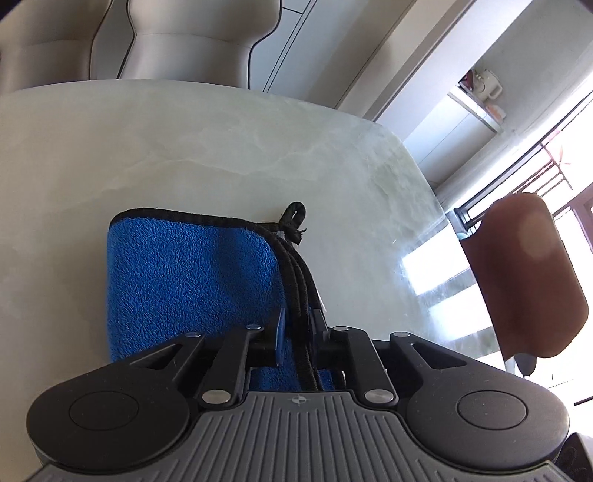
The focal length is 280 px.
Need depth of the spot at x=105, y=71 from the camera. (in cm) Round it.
roughly 55 centimetres

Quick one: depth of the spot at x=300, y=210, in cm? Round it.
roughly 22 centimetres

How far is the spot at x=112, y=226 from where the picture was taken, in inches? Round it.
roughly 5 inches

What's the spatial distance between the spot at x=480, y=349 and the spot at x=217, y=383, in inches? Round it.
roughly 12 inches

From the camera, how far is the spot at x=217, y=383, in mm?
roughly 65 millimetres

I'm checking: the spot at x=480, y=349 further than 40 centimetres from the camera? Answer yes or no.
no

